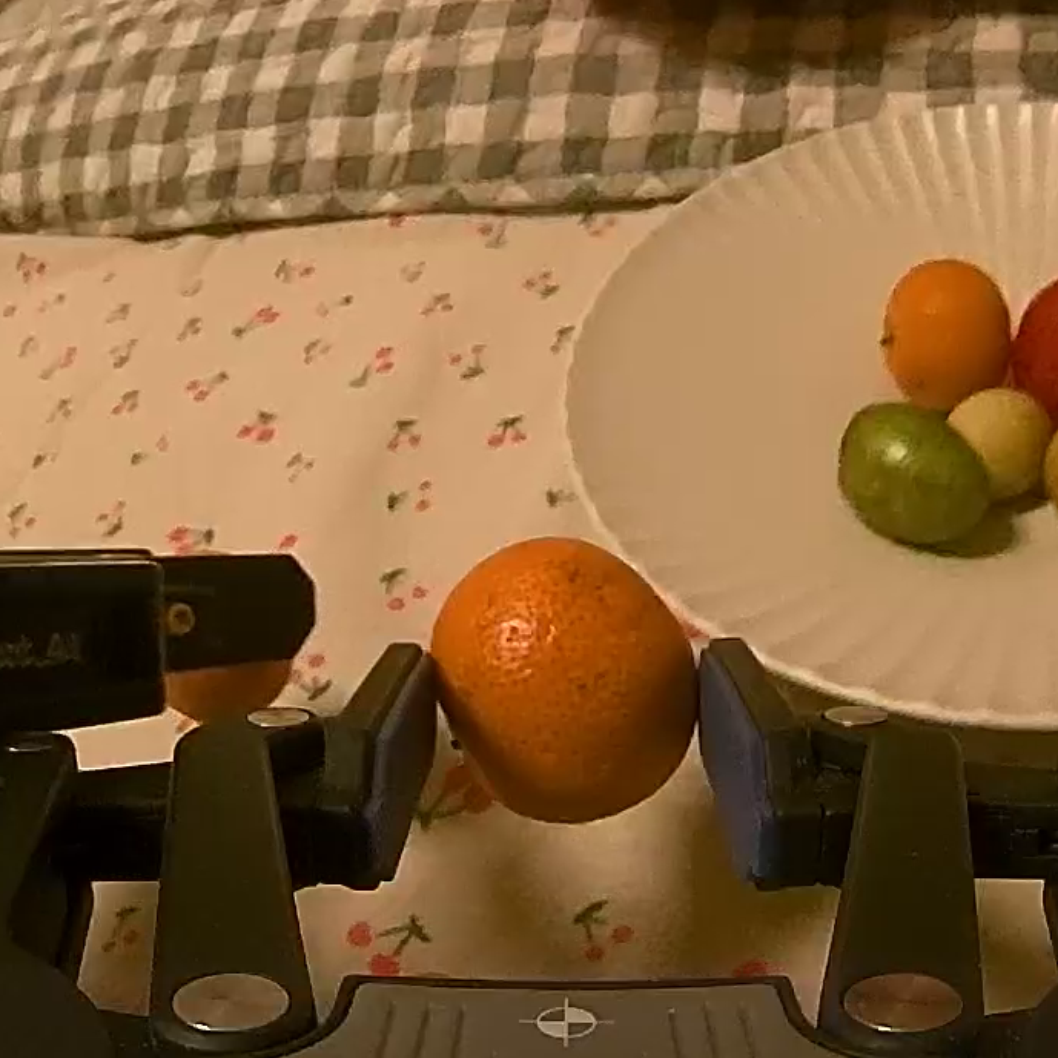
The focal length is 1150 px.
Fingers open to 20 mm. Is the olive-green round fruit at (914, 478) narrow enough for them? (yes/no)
No

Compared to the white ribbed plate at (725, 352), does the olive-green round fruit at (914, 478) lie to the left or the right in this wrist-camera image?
right

